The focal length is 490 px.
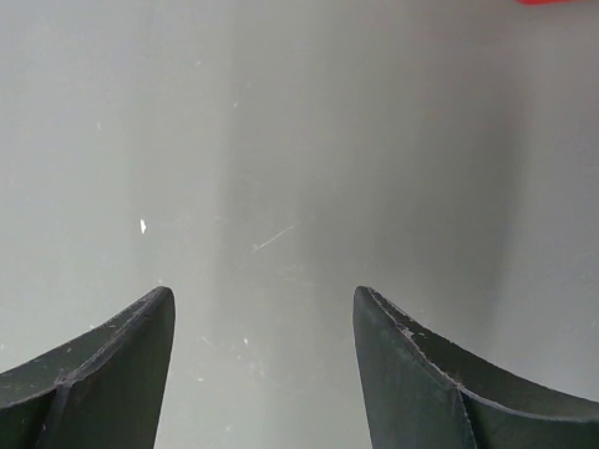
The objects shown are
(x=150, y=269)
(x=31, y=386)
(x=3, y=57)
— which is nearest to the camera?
(x=31, y=386)

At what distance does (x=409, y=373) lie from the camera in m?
0.09

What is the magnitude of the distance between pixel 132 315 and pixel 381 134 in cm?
11.7

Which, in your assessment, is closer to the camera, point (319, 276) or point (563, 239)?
point (563, 239)

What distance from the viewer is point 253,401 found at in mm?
221

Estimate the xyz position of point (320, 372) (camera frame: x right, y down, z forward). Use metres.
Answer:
(0.009, 0.063, 0.206)

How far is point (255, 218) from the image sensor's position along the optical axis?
0.703ft

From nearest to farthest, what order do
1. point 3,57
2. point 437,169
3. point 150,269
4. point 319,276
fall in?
1. point 437,169
2. point 319,276
3. point 150,269
4. point 3,57

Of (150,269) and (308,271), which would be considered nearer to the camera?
(308,271)

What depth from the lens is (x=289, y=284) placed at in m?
0.21

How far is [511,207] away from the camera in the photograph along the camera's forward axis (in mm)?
171

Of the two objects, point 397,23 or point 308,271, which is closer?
point 397,23

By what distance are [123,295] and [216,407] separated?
75mm

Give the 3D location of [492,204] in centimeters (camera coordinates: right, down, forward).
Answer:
(6.7, -0.7, 17.4)

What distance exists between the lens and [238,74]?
213 mm

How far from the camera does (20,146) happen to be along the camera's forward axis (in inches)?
10.94

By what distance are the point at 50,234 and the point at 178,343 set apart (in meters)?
0.10

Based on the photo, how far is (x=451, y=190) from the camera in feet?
0.59

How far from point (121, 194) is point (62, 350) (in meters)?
0.17

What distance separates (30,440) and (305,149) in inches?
6.27

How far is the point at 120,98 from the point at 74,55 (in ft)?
0.14

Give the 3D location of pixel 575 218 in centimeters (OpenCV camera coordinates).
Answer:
(9.0, -0.2, 16.3)

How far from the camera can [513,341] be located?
17.4 cm
